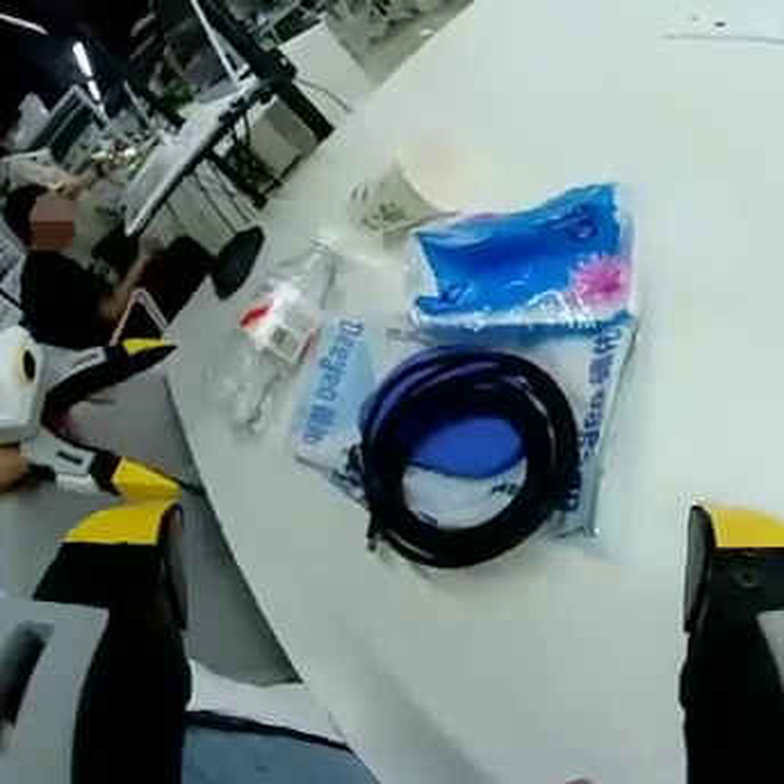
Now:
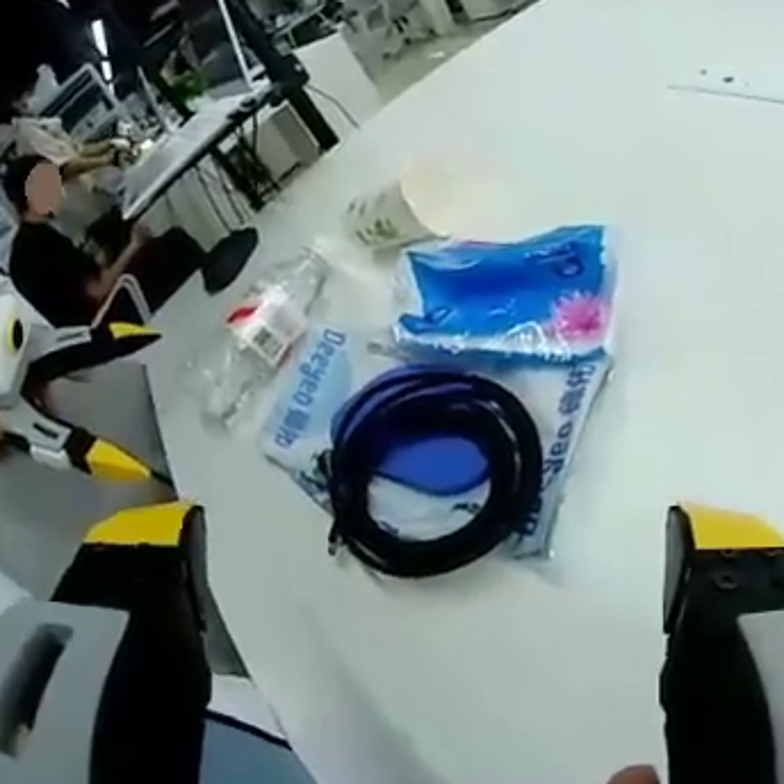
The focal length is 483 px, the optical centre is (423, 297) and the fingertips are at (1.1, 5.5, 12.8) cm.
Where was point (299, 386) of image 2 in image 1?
[321, 381]
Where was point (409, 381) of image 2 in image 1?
[432, 365]
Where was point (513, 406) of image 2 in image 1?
[542, 380]
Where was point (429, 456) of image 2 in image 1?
[461, 440]
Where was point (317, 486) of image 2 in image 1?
[351, 482]
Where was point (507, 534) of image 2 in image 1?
[549, 513]
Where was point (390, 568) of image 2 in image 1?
[434, 559]
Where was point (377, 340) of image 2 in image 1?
[395, 326]
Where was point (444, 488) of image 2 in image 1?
[480, 471]
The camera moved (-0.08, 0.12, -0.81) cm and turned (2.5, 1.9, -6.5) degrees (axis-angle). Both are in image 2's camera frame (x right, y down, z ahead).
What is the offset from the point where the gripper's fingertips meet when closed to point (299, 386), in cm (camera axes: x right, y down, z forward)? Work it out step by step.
Same point in image 1: (321, 381)
Lens distortion: small
With the camera's turn undone = (321, 381) rotated by (-2.5, -1.9, 6.5) degrees = (293, 390)
Disparity in x = 293 - 299 = -6 px, too small to triangulate
Estimated depth ≈ 31.4 cm
Right of the camera ≈ -8.3 cm
Down from the camera ≈ 6.0 cm
Offset = (right, down, depth) - fingertips = (-8.3, 6.0, 31.4) - (1.1, 5.5, 12.8) = (-9.4, 0.5, 18.6) cm
Between the fingers? no
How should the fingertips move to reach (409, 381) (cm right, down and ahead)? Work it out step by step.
Same point in image 1: (432, 365)
Lens distortion: small
With the camera's turn undone = (432, 365) rotated by (-2.5, -1.9, 6.5) degrees = (407, 386)
Disparity in y = 386 - 381 = 5 px, too small to triangulate
Estimated depth ≈ 26.9 cm
Right of the camera = (x - centre x) * depth / focal length = (409 - 423) * 26.9 / 483 = -0.8 cm
Down from the camera = (y - centre y) * depth / focal length = (381 - 297) * 26.9 / 483 = 4.7 cm
Offset = (right, down, depth) - fingertips = (-0.8, 4.7, 26.9) - (1.1, 5.5, 12.8) = (-1.9, -0.8, 14.1) cm
Between the fingers? no
